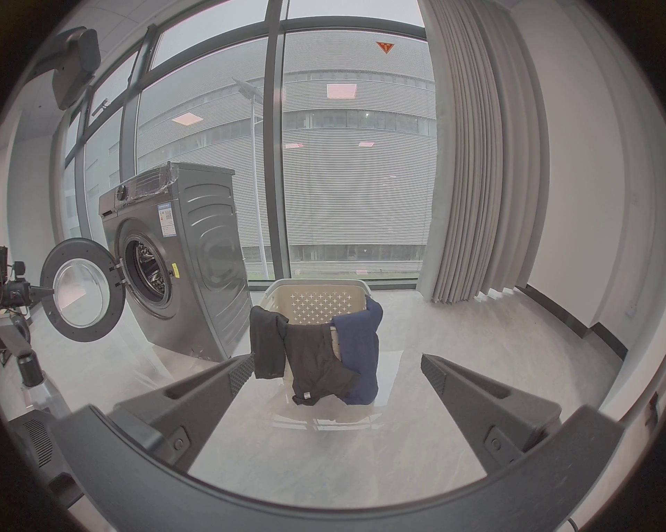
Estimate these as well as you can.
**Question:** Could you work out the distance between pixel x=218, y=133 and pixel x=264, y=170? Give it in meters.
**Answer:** 0.54 meters

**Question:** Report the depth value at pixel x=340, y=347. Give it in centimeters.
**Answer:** 49 centimeters

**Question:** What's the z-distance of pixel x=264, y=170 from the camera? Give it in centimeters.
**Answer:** 96 centimeters

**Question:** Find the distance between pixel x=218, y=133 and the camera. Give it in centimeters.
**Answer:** 96 centimeters

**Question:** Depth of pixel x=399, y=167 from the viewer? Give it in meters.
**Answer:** 1.07 meters

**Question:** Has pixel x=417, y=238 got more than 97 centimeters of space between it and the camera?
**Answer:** yes

